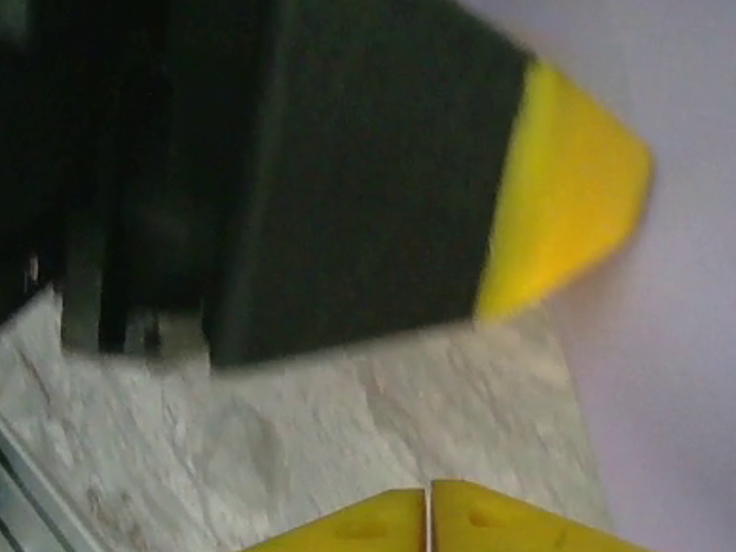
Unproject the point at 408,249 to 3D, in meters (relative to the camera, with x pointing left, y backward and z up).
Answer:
(-0.005, -0.094, 0.003)

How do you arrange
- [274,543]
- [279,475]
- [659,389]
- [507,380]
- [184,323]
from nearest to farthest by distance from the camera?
1. [274,543]
2. [184,323]
3. [659,389]
4. [507,380]
5. [279,475]

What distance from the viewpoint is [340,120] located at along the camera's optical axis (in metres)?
0.087

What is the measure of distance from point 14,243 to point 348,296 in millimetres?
40

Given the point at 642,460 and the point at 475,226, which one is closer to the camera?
the point at 475,226

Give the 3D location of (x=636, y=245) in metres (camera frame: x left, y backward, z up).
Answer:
(-0.045, -0.122, 0.005)

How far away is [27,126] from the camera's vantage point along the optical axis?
74mm

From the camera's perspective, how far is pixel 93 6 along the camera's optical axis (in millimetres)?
76

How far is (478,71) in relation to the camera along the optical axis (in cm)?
8.8

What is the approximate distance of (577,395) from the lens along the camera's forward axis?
0.133 meters

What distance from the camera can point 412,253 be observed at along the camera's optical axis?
0.094m

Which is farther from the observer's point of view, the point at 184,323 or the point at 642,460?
the point at 642,460

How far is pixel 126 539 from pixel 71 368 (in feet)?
0.197

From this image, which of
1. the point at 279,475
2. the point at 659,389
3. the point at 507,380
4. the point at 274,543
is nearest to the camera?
the point at 274,543

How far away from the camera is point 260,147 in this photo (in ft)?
0.288

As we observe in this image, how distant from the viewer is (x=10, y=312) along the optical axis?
95 mm

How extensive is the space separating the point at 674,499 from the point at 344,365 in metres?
0.077

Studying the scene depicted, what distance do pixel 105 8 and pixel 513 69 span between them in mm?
47

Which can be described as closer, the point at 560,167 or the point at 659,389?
the point at 560,167

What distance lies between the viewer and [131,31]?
3.47 inches

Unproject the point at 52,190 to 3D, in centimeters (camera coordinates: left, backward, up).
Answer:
(3.4, -8.2, 0.9)

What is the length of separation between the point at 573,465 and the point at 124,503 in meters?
0.167
